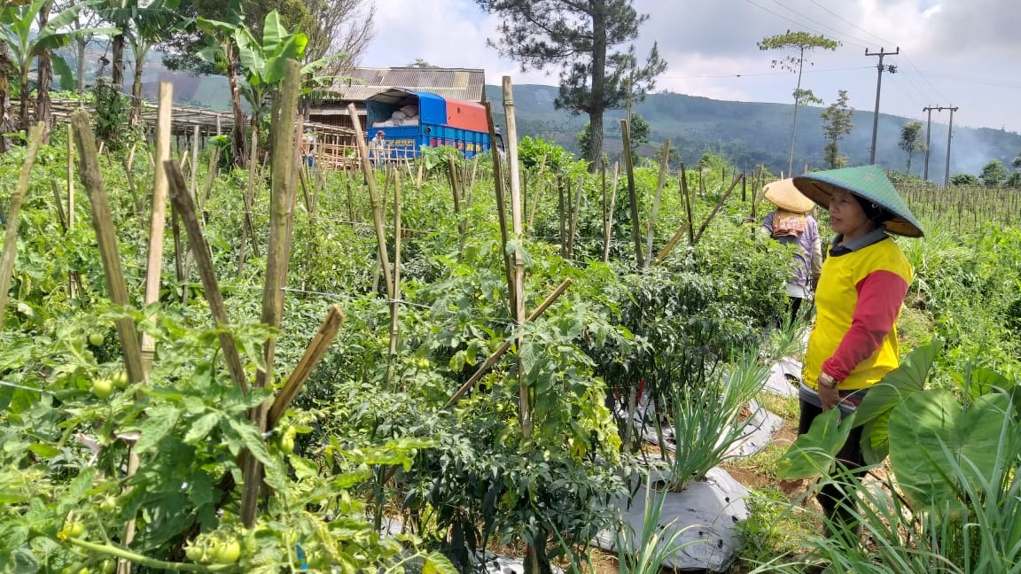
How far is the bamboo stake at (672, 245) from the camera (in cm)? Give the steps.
Opposite edges: (688, 223), (653, 263)
True span ≈ 27.5 cm
Span in pixels = √((688 − 653)² + (263 − 223)²) = 53 px
Focal length ≈ 680 px
Distance from the camera = focal length × true span / span in pixels = 680 × 27.5 / 53 = 352.8 cm
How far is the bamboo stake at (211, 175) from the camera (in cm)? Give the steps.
Opposite edges: (217, 146), (201, 212)
True span ≈ 35.1 cm
Span in pixels = √((217 − 201)² + (212 − 146)²) = 68 px
Distance from the camera = focal length × true span / span in pixels = 680 × 35.1 / 68 = 351.0 cm
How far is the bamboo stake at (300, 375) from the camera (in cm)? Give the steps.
Opposite edges: (341, 309), (266, 430)
True span ≈ 21.8 cm
Span in pixels = √((341 − 266)² + (430 − 309)²) = 142 px
Distance from the camera = focal length × true span / span in pixels = 680 × 21.8 / 142 = 104.4 cm
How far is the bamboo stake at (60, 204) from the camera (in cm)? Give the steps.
Opposite edges: (52, 178), (66, 230)
True span ≈ 19.5 cm
Span in pixels = √((66 − 52)² + (230 − 178)²) = 54 px
Distance from the camera = focal length × true span / span in pixels = 680 × 19.5 / 54 = 245.6 cm
